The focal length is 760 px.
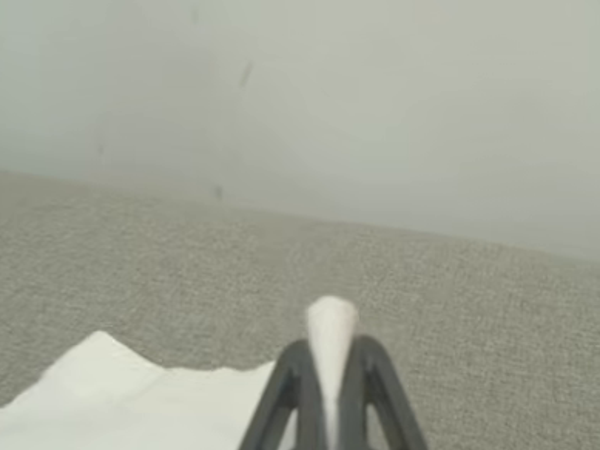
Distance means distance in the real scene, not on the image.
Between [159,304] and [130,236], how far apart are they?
64 mm

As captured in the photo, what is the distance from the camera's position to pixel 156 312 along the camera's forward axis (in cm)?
29.8

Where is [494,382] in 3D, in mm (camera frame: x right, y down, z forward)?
(68, 54, 254)

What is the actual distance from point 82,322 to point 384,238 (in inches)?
5.52

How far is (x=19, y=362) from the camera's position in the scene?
0.272 metres

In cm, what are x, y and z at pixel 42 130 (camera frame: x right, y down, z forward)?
(-18.8, -6.8, 58.8)

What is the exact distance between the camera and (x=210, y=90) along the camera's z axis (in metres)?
0.530

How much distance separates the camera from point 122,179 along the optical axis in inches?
23.02

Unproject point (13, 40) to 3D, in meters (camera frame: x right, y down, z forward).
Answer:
(-0.196, -0.124, 0.560)

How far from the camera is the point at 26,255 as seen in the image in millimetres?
344

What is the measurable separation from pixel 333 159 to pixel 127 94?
15.1 cm

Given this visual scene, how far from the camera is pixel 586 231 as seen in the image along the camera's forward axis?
49.0 centimetres

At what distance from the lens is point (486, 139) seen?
0.484 metres

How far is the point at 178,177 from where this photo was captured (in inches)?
22.45

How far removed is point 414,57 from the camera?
47.6 centimetres

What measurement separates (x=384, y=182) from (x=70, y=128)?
235mm
